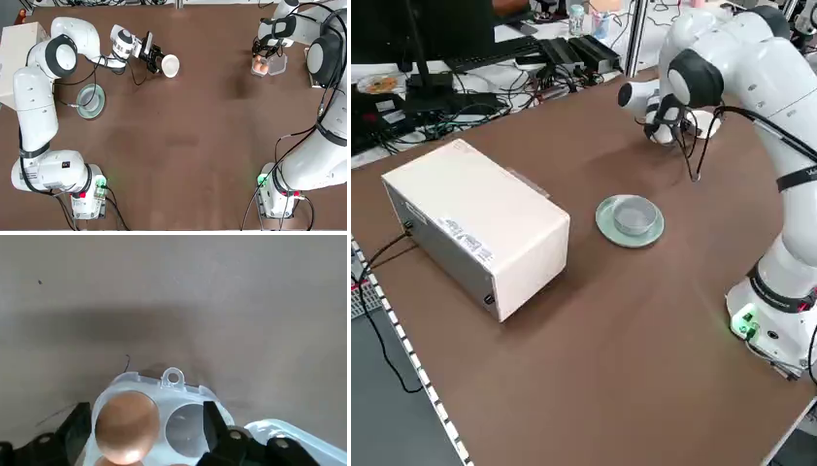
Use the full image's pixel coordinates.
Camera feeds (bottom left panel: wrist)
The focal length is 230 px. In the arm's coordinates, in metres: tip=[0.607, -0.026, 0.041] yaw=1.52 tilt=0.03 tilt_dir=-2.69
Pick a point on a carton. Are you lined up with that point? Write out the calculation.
Carton: pixel (166, 419)
Spot straight below the gripper: (148, 406)
Error right in the picture ≈ 0.013 m
Error up in the picture ≈ -0.011 m
Picture right, in the arm's axes = (cos(yaw), sin(yaw)) = (cos(1.52), sin(1.52)) = (0.051, 0.999)
Picture up, in the arm's axes = (-sin(yaw), cos(yaw)) = (-0.999, 0.051)
Move = error right × picture right + error up × picture up = 0.013 × (0.051, 0.999) + (-0.011) × (-0.999, 0.051) = (0.012, 0.012) m
Target = tip + move = (0.607, -0.026) + (0.012, 0.012) = (0.619, -0.014) m
Distance to move = √(0.012² + 0.012²) = 0.017 m
Lined up (within 0.02 m)? 0.017 < 0.02, so yes
